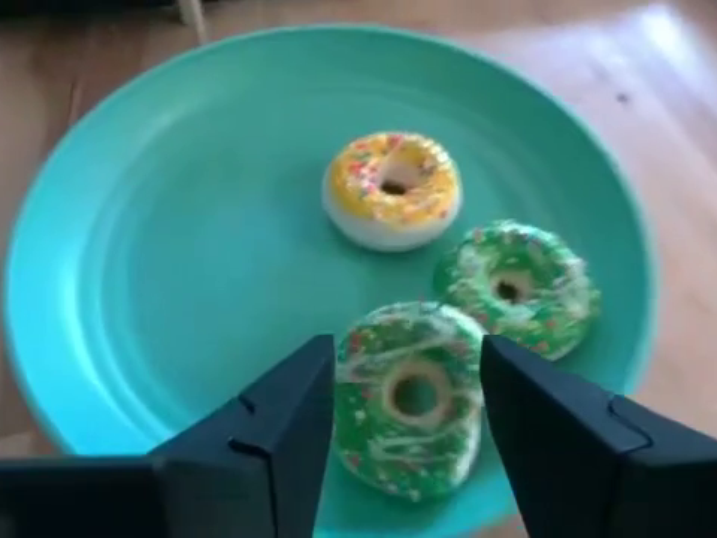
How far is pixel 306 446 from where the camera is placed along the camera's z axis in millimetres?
79

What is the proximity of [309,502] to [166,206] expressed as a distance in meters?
0.130

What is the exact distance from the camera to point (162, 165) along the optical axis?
184 millimetres

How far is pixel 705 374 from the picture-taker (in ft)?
0.508

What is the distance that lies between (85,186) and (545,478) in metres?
0.165

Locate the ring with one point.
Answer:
[350,372]

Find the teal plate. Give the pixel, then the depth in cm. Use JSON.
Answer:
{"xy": [168, 256], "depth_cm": 17.0}

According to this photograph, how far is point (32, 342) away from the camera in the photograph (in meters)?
0.133

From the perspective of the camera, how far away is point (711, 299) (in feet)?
0.558

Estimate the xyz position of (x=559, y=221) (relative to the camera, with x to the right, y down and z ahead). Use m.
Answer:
(0.071, -0.017, 0.172)

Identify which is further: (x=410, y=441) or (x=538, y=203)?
(x=538, y=203)

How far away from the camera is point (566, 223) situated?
17.0 cm

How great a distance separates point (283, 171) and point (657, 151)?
162mm

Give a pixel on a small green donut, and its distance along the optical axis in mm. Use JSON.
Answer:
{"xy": [410, 392], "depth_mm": 126}

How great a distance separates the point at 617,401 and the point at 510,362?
0.79 inches

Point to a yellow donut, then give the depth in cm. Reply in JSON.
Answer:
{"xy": [392, 189], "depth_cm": 17.1}

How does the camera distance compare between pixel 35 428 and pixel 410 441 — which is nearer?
pixel 410 441

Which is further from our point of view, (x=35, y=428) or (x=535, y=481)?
(x=35, y=428)

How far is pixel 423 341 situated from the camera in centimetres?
12.3

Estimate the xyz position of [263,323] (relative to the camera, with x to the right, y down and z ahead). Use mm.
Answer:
(-31, 18, 160)

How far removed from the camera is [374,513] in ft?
0.393
